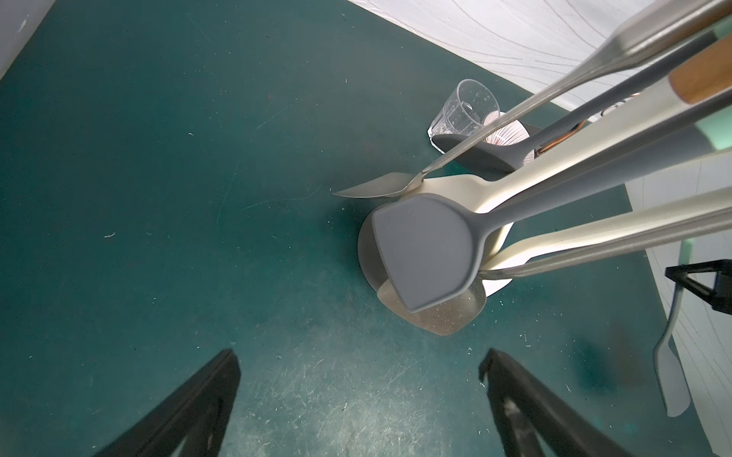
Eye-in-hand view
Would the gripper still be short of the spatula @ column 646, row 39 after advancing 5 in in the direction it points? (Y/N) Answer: N.
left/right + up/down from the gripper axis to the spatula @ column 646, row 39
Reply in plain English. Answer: Aligning the claw with the spatula @ column 646, row 39 in the end effector's frame takes 0.124 m right and 0.104 m up.
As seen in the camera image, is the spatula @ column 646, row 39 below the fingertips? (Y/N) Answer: N.
